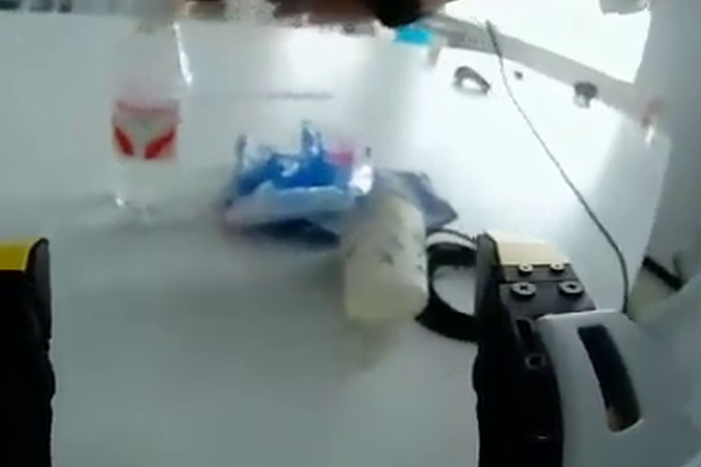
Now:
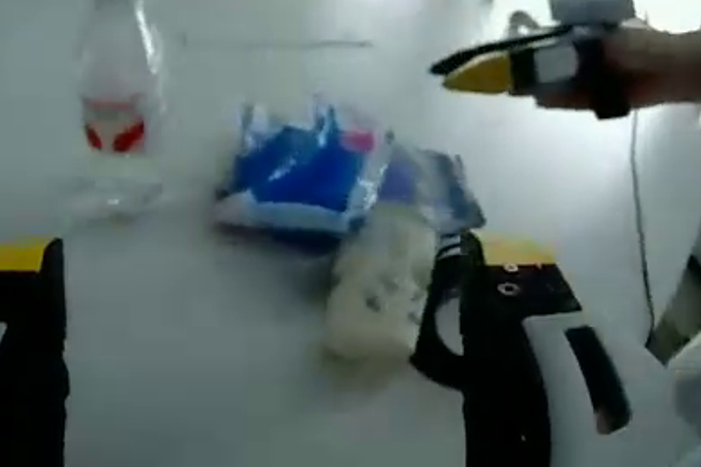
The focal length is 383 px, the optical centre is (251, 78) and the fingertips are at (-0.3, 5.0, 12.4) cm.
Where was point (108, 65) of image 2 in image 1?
[143, 76]
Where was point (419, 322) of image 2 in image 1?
[425, 275]
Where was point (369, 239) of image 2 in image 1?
[373, 212]
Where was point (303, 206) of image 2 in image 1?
[317, 189]
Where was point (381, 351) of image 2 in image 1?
[400, 301]
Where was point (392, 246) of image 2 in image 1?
[393, 216]
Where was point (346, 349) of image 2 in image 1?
[362, 311]
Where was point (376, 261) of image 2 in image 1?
[382, 228]
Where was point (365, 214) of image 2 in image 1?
[366, 194]
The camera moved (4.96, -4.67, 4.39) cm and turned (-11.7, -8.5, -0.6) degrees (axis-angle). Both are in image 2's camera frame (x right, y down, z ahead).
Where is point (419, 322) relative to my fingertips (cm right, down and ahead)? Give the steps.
Match in image 1: (425, 275)
Lens distortion: too large to triangulate
Estimated depth ≈ 16.2 cm
Right of the camera ≈ 9.1 cm
Down from the camera ≈ 13.3 cm
Offset = (right, down, depth) - fingertips = (9.1, 13.3, 16.2) - (-0.3, 5.0, 12.4) = (9.4, 8.3, 3.8) cm
Would closing now pinch that exact spot? no
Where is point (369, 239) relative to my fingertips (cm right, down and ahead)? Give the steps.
Match in image 1: (373, 212)
Lens distortion: significant, but it mostly cancels in the depth
Corrected for the turn = (373, 212) rotated by (11.7, 8.5, 0.6) degrees = (430, 136)
Parallax in y = 136 - 239 = -103 px
Pixels from centre = 136 - 78 = 58 px
Depth = (focal length × move down - pixels from centre × move ahead) / parallax = (383 × (-4.67) - 58 × 4.39) / (-103) = (-1788.61 - 254.62) / (-103) = -2043.23 / (-103) = 19.8 cm
Right of the camera ≈ 6.7 cm
Down from the camera ≈ 9.2 cm
Offset = (right, down, depth) - fingertips = (6.7, 9.2, 19.8) - (-0.3, 5.0, 12.4) = (7.0, 4.2, 7.4) cm
Would closing now pinch that exact spot? no
